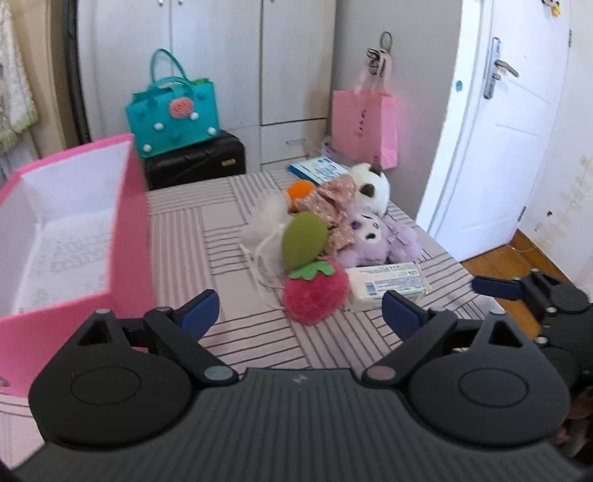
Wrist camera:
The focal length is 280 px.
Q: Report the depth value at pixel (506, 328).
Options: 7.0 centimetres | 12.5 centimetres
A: 7.0 centimetres
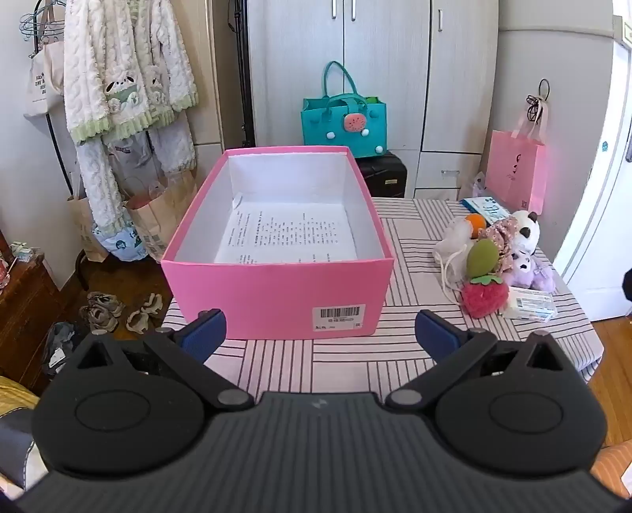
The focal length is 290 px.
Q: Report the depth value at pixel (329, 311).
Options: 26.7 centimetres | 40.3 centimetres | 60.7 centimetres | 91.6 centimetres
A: 26.7 centimetres
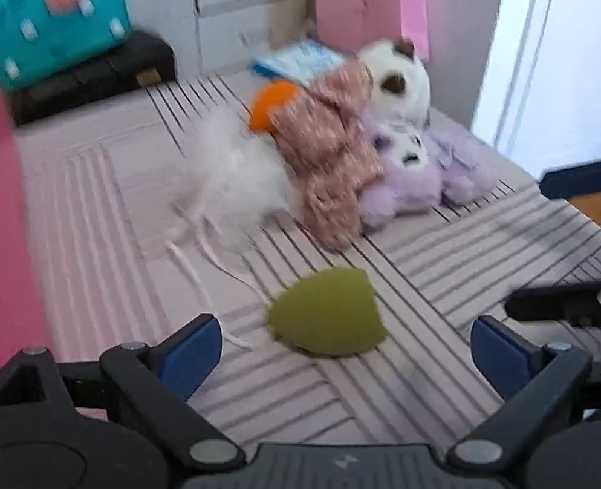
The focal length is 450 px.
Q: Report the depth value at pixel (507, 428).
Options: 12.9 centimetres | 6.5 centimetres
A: 6.5 centimetres
